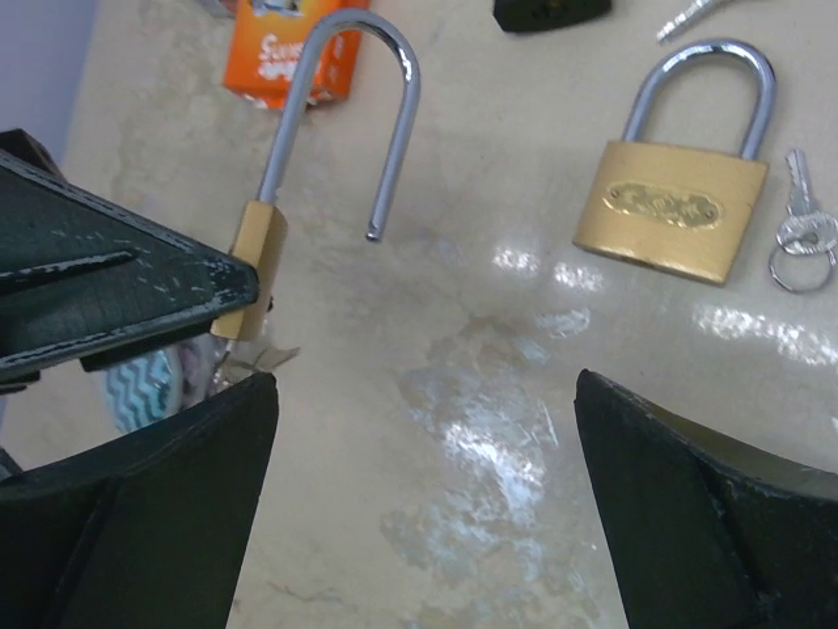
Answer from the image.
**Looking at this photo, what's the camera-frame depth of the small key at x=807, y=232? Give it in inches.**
Roughly 8.0 in from the viewpoint.

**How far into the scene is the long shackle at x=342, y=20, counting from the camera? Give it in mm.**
Close to 177 mm.

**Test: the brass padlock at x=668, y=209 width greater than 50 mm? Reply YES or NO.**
YES

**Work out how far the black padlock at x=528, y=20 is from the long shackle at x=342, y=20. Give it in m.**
Close to 0.126 m.

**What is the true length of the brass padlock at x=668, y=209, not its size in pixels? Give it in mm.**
Around 100 mm, longest side.

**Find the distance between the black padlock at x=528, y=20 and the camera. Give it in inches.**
It's roughly 10.2 in from the lens.

